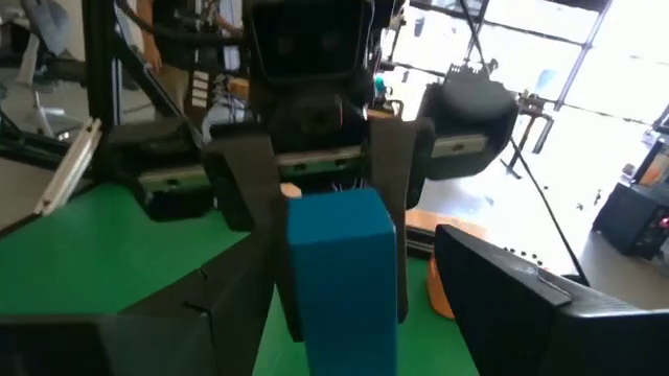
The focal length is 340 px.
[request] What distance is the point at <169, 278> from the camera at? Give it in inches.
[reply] 15.5 inches
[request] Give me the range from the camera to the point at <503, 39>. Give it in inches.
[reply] 141.3 inches
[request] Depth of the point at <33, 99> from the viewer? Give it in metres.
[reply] 2.284 metres
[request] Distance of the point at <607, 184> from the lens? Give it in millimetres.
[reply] 3430 millimetres
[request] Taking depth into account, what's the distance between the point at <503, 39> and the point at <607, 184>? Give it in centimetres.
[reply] 184.6 centimetres
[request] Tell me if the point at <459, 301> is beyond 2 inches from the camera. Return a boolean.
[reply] true
